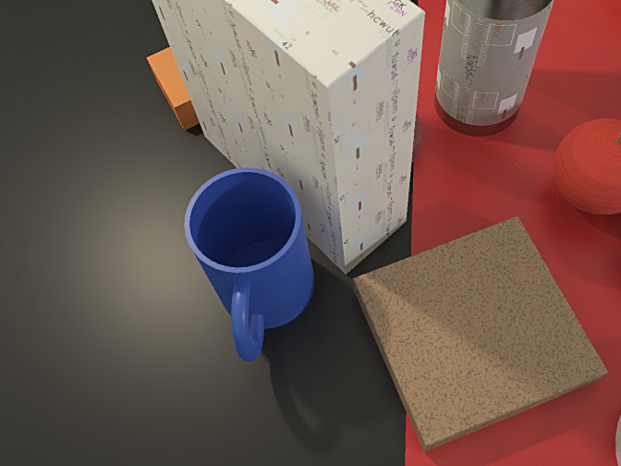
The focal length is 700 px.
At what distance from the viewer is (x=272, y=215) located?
1.553 ft

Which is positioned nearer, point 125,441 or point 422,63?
point 125,441

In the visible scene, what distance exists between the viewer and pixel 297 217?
1.338 ft

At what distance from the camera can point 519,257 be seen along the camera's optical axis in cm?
46.7

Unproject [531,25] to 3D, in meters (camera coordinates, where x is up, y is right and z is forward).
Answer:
(0.128, 0.137, 0.433)

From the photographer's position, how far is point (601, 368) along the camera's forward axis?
1.413 ft

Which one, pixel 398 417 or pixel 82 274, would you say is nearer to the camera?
pixel 398 417

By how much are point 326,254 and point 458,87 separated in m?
0.151

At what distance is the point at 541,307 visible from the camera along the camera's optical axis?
1.478 ft

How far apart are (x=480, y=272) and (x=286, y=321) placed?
13.5 centimetres

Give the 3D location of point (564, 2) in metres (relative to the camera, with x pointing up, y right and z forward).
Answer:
(0.194, 0.213, 0.587)

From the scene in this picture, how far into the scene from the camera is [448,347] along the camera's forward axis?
0.444 m

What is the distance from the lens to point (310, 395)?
1.524 ft

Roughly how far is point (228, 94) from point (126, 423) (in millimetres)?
225

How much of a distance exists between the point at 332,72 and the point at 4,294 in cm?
33.2

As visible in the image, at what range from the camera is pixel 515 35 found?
436mm

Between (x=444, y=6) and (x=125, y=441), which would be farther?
(x=444, y=6)
